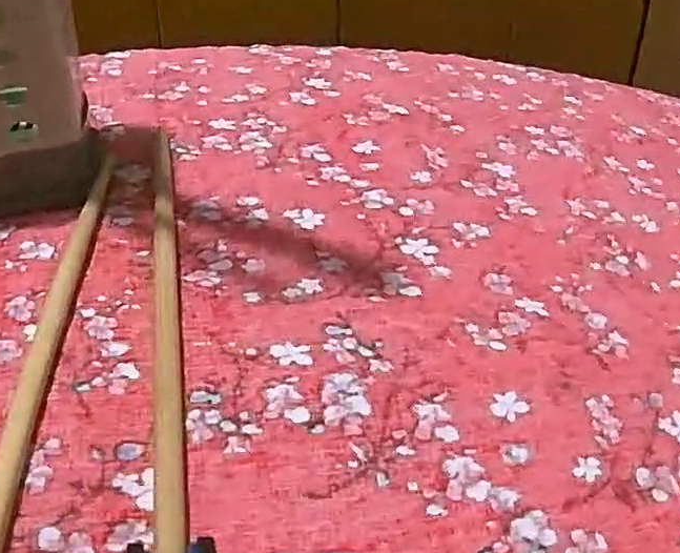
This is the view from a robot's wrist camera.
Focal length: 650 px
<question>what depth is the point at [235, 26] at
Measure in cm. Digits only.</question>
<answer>129.5</answer>
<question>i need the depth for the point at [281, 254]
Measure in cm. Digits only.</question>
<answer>20.0</answer>
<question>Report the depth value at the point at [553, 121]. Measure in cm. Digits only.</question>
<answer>30.9</answer>
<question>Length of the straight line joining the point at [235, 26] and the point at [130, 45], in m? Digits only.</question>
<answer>0.222</answer>
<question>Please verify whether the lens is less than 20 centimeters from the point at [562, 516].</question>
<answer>Yes.</answer>
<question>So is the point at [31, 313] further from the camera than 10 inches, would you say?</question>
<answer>No.</answer>
